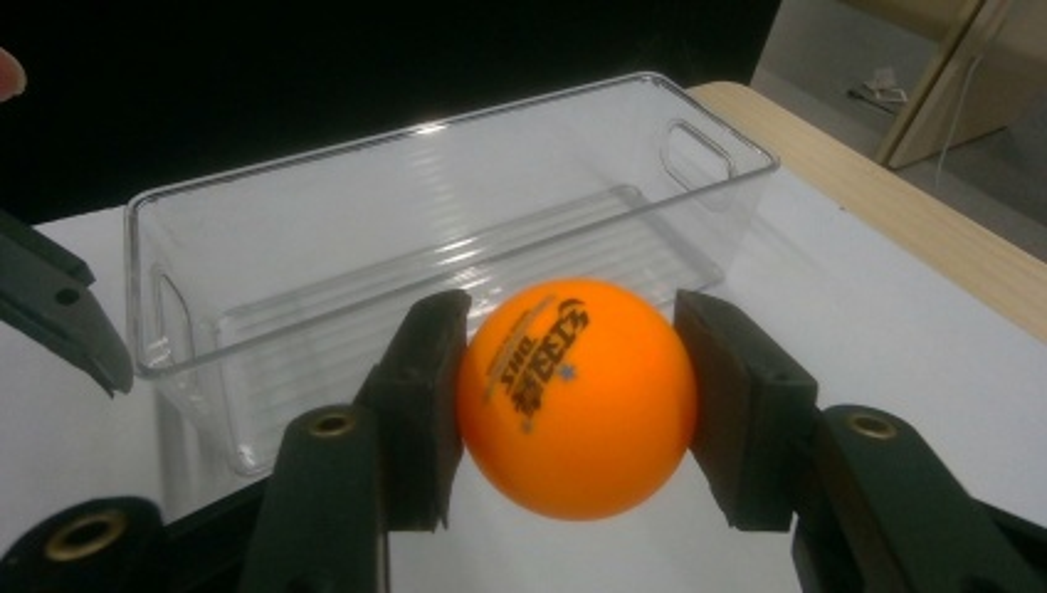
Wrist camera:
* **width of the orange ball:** 3.6 cm
